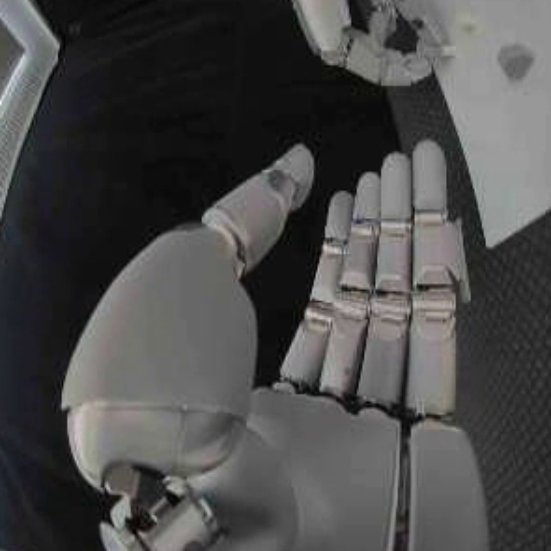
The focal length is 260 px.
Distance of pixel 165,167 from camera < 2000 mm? Yes.
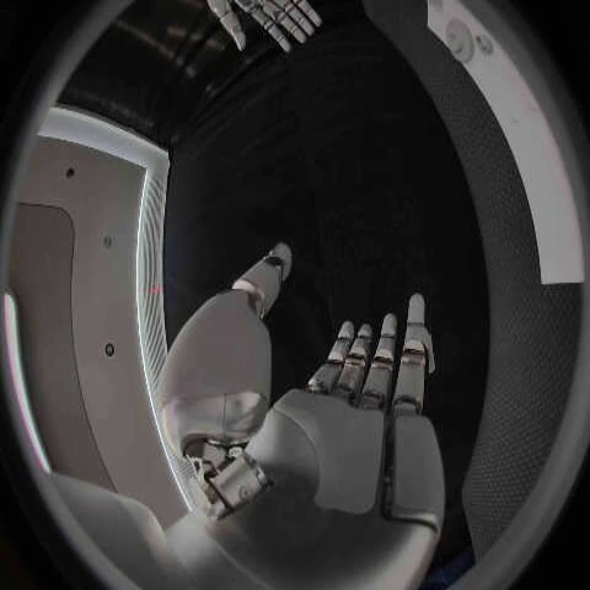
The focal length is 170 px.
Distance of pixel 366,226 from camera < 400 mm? No.
